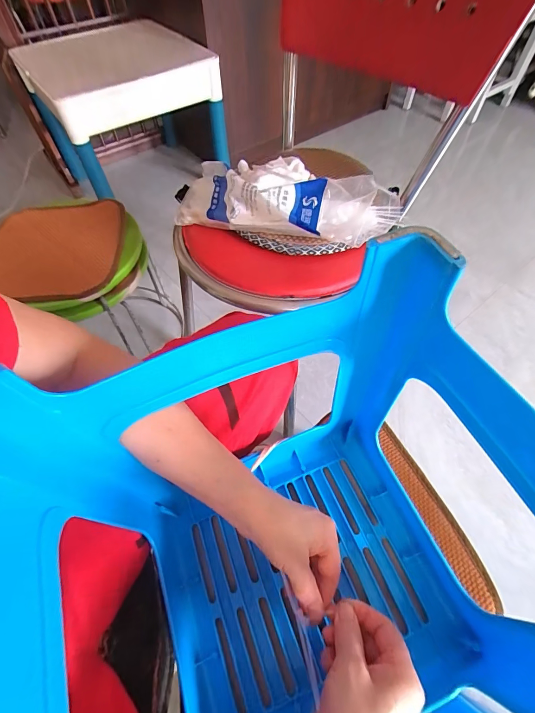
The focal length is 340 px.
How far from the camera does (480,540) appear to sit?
2.390 ft

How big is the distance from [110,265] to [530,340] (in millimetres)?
1151

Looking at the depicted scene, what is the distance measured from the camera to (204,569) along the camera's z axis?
1.294 ft

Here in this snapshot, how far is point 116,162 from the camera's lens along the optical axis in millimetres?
1456

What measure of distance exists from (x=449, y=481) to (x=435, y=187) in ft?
3.96

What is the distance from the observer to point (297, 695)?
1.093 feet

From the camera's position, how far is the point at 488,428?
23.9cm

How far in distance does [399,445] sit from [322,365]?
1.415 ft

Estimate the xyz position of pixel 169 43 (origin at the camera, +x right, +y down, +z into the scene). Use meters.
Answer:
(-0.321, -1.027, 1.121)

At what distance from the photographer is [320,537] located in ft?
1.05

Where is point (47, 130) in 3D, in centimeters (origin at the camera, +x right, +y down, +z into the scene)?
(-78.1, -80.4, 121.3)

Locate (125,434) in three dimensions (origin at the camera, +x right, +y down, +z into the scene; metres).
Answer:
(-0.123, 0.068, 0.297)

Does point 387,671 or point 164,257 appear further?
point 164,257

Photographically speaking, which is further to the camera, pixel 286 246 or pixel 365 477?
pixel 286 246

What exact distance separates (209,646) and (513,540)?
669 millimetres

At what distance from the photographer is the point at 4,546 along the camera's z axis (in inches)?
8.13

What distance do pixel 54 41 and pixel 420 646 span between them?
5.764 ft

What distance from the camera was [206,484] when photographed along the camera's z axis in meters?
0.31

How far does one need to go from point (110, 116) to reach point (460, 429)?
1156 millimetres

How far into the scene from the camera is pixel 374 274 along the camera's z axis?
24.7cm

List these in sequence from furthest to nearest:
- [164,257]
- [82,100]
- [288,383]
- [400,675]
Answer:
[164,257] → [82,100] → [288,383] → [400,675]

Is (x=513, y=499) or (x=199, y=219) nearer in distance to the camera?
(x=199, y=219)

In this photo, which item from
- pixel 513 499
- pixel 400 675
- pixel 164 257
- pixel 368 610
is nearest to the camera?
pixel 400 675
